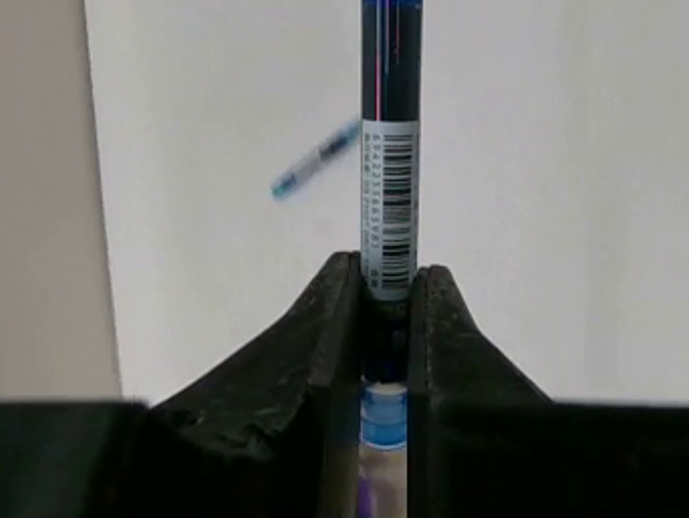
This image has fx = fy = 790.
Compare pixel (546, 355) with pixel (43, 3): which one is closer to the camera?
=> pixel (546, 355)
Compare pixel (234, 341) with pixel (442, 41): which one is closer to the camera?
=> pixel (442, 41)
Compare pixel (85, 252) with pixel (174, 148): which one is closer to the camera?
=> pixel (174, 148)
